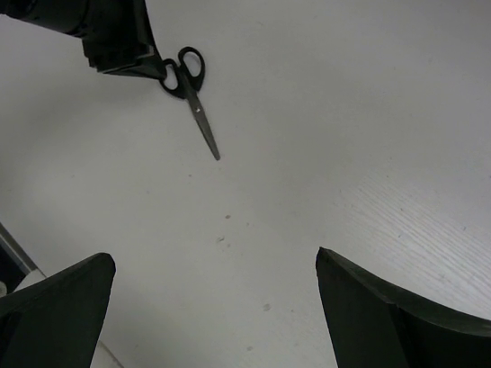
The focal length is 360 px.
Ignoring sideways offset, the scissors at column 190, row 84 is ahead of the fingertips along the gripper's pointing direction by 334 millimeters.
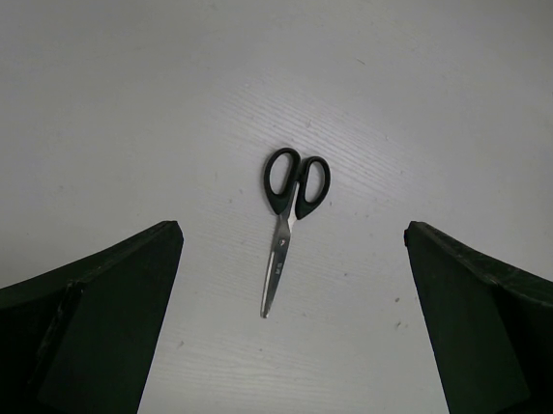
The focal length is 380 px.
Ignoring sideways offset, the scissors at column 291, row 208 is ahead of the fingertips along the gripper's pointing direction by 125 millimeters.
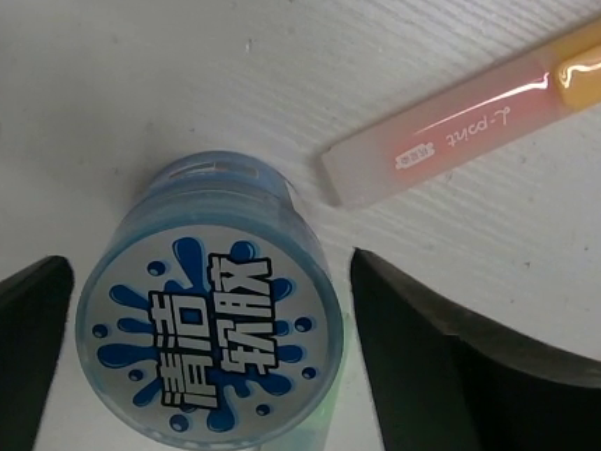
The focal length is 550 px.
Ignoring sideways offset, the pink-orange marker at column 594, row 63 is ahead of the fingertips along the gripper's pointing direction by 53 millimeters.
